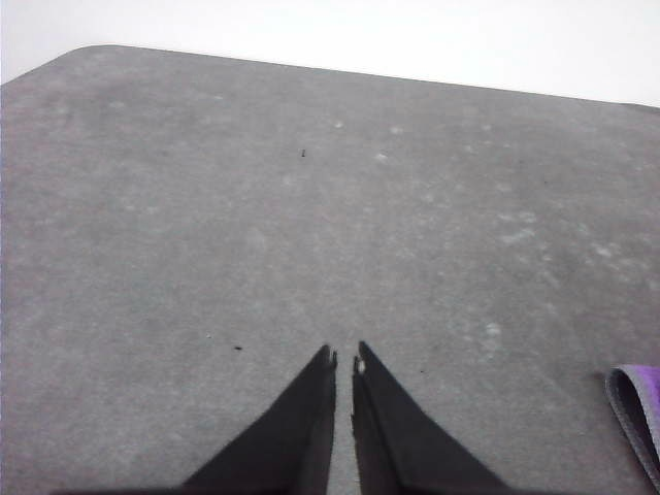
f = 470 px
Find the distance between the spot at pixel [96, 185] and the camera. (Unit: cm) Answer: 37.8cm
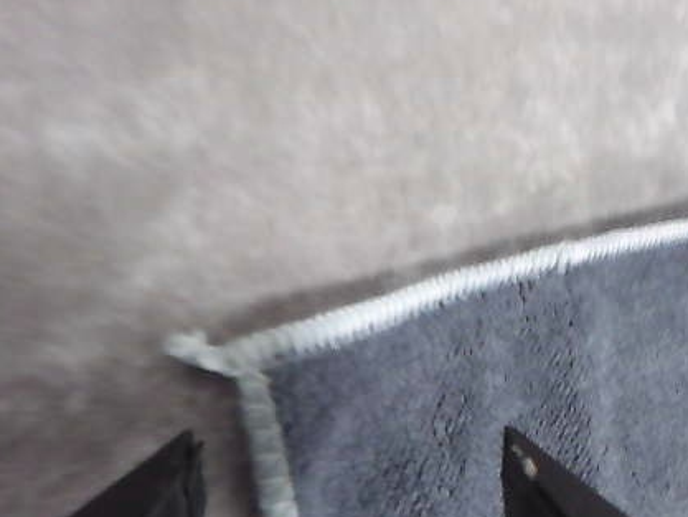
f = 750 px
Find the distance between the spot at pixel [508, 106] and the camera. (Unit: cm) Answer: 19.4cm
